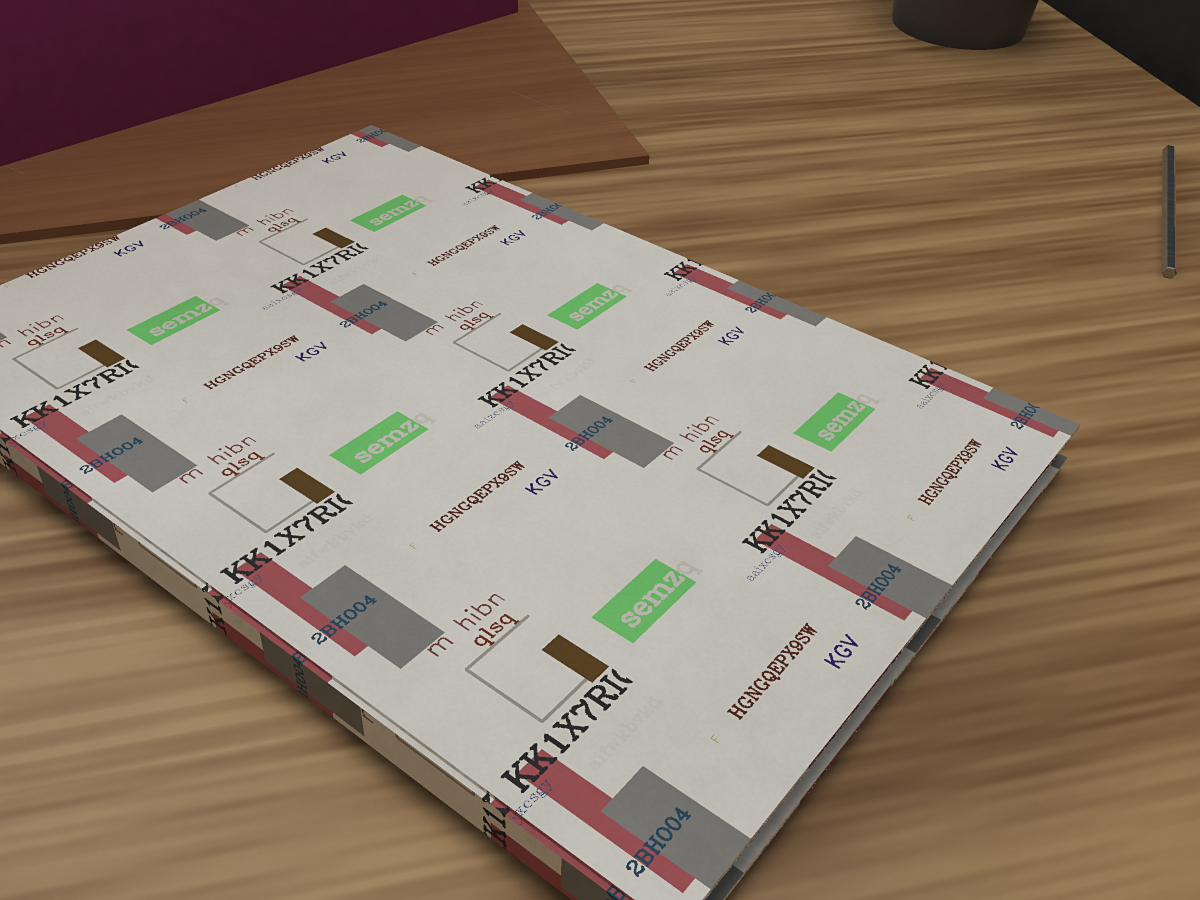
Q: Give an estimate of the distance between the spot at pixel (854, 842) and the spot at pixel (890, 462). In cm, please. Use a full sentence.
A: Measured point to point, the spot at pixel (854, 842) and the spot at pixel (890, 462) are 8.1cm apart.
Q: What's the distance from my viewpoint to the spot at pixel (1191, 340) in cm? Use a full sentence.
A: The photo places the spot at pixel (1191, 340) at a depth of 30.3cm.
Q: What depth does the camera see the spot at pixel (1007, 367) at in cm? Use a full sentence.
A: The spot at pixel (1007, 367) lies at roughly 29.1cm from the camera.
